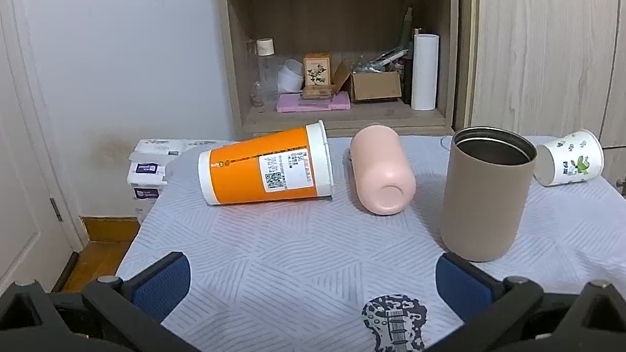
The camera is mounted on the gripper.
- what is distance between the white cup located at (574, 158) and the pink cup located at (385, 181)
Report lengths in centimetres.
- It comes to 25.3cm.
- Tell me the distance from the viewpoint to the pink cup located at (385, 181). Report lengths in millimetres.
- It's roughly 370mm from the lens.
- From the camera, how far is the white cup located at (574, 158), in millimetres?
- Somewhere near 391mm.
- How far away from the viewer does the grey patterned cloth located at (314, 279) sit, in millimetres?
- About 318mm from the camera.
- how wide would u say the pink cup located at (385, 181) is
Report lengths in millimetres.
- Around 57mm, I'd say.
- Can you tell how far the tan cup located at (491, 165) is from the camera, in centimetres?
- Its depth is about 27.0cm.
